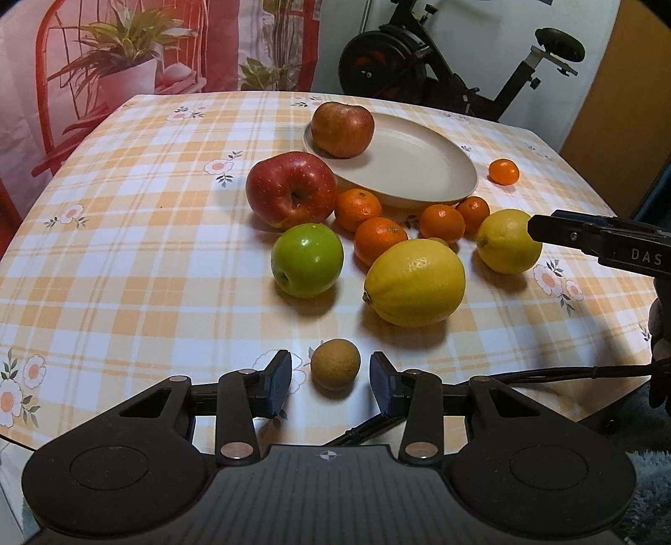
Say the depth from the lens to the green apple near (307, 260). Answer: I'd estimate 0.181 m.
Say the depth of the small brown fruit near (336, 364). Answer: I'd estimate 0.149 m.
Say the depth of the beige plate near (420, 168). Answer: I'd estimate 0.332 m.
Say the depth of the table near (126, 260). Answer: I'd estimate 0.210 m.
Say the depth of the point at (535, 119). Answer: I'd estimate 1.087 m.
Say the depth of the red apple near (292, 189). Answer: I'd estimate 0.213 m.
